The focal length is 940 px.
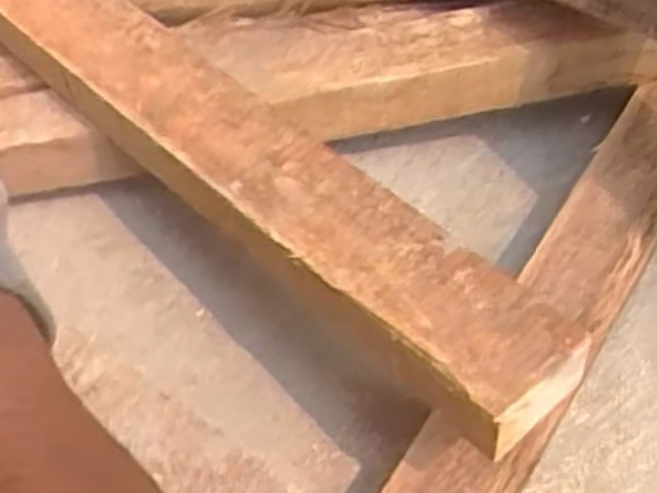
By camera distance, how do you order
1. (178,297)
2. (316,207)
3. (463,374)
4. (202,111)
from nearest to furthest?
(463,374) < (316,207) < (202,111) < (178,297)

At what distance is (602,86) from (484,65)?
8.2 cm

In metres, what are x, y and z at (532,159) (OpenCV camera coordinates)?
(0.128, -0.054, 0.592)

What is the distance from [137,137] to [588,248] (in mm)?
244

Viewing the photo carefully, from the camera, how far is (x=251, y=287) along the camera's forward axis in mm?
528

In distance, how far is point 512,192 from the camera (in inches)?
22.60

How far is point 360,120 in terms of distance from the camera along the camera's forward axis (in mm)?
547

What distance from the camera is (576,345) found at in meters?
0.37

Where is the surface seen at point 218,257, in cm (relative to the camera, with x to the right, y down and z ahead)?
(-6.4, 0.7, 54.4)

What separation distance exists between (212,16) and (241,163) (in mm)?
192

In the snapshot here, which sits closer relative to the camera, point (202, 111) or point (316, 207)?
point (316, 207)

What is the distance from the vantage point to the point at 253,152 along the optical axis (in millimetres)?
448

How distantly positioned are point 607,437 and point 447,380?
165mm

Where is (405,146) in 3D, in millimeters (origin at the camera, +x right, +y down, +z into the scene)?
(48, -63, 593)

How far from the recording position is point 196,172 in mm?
443

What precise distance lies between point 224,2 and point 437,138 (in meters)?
0.16

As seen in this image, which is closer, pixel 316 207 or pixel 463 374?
pixel 463 374

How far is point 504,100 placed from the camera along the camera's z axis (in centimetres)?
55.7

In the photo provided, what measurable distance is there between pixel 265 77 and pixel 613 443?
0.28 meters

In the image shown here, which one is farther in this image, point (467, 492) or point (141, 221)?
point (141, 221)

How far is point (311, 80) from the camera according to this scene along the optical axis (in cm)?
53.6

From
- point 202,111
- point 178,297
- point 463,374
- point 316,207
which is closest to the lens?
point 463,374

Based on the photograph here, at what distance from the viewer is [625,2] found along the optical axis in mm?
471
